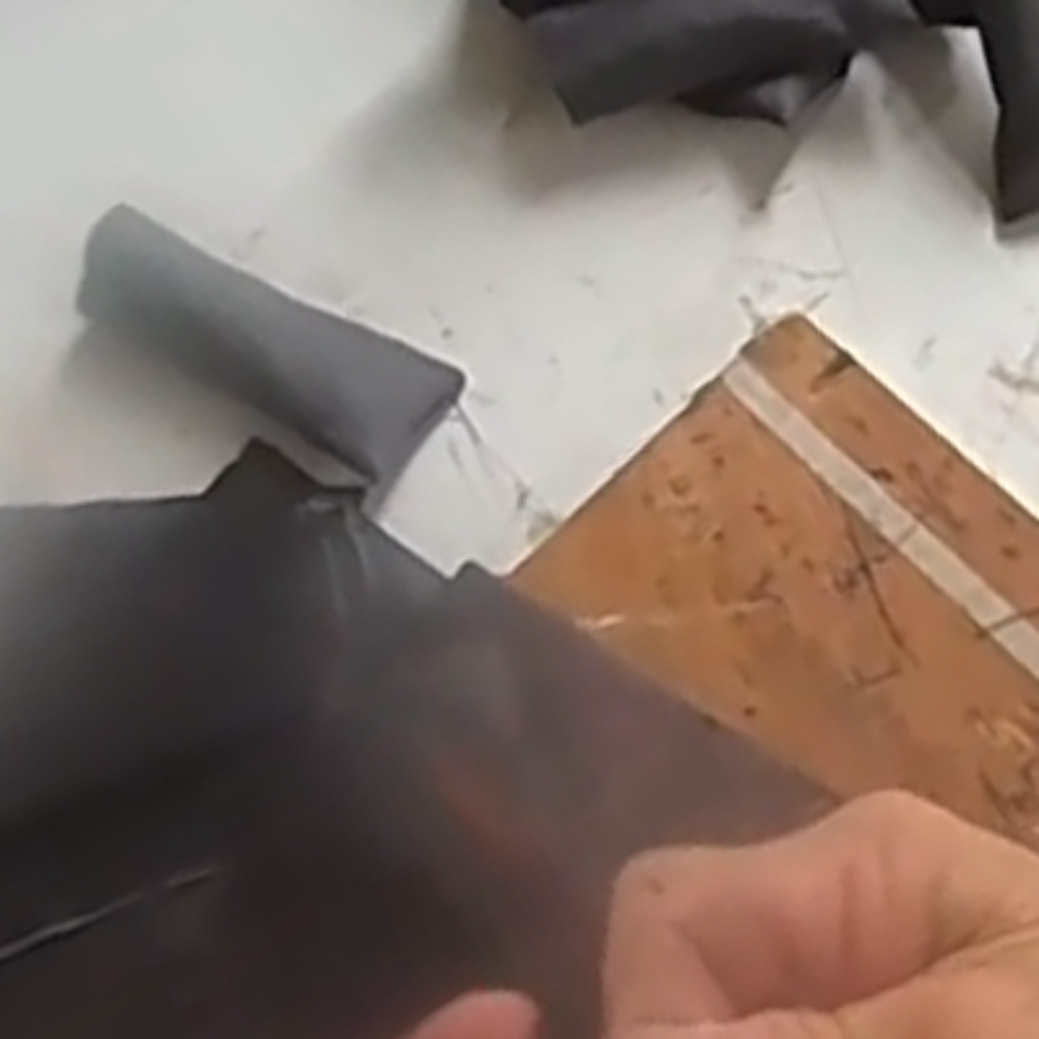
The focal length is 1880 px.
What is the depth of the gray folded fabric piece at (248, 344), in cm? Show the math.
Edge pixels: (84, 257), (431, 431)
Physical size ≈ 10.7 cm
Size in pixels = √((431 - 84)² + (431 - 257)²) = 388 px
Depth = focal length · physical size / size in pixels = 1880 · 10.7 / 388 = 51.8 cm
